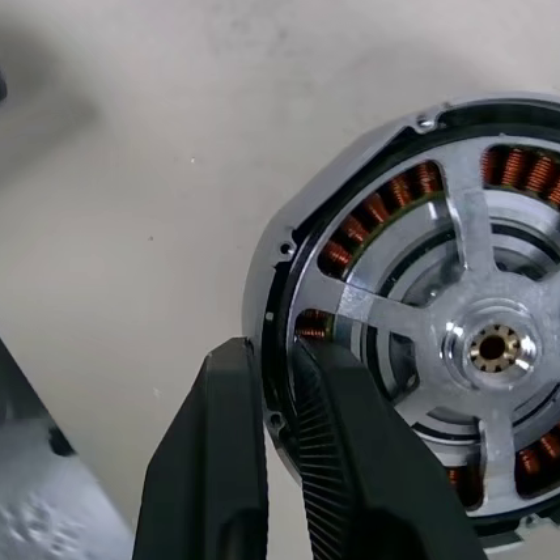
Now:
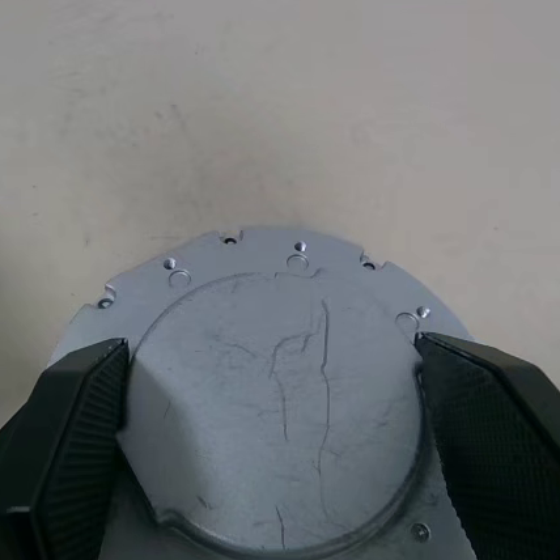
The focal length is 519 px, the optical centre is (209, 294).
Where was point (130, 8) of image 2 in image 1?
out of view
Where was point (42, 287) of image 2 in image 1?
[127, 47]
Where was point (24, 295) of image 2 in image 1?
[112, 55]
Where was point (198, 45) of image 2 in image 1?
out of view
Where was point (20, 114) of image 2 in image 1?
out of view
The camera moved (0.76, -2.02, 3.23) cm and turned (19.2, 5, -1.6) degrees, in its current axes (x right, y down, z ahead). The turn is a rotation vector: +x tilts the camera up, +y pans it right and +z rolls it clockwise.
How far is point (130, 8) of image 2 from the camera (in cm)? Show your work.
In image 1: out of view, so can't triangulate
Depth by eye ~ 21.8 cm
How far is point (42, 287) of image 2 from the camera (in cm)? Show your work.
In image 1: (127, 47)
Lens distortion: small
Without the rotation = (127, 47) rotated by (-19.2, -5, 1.6) degrees = (94, 232)
Parallax in y = 232 - 287 = -55 px
Pixels from centre = 232 - 294 = -62 px
Depth = (focal length * move down - pixels from centre * move ahead) / parallax = (519 * (-2.02) - (-62) * 3.23) / (-55) = (-1048.38 - (-200.26)) / (-55) = -848.12 / (-55) = 15.4 cm
